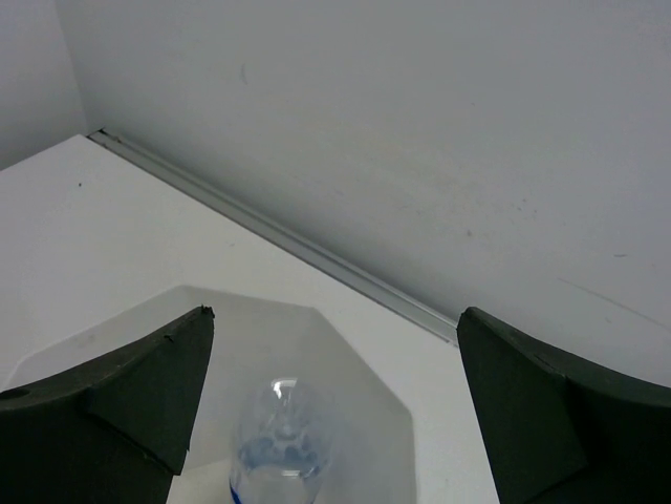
Measured from the camera, the farther of the point at (63, 458) and the point at (493, 135) is the point at (493, 135).
Between the point at (132, 448) and the point at (157, 336), the more distant from the lens is the point at (157, 336).
The camera is separated from the point at (488, 159) by 50.0 centimeters.
